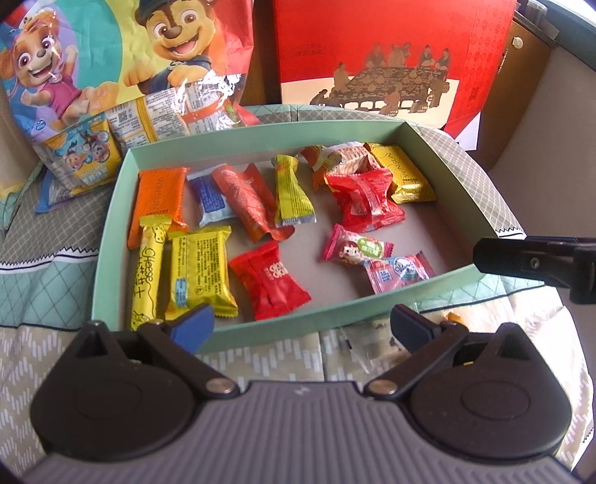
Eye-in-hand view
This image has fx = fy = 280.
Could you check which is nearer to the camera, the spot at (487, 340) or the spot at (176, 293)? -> the spot at (487, 340)
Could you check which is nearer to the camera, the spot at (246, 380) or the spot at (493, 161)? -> the spot at (246, 380)
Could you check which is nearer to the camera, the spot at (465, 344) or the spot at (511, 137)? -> the spot at (465, 344)
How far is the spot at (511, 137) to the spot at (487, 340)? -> roughly 138.8 cm
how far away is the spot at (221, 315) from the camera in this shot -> roughly 22.8 cm
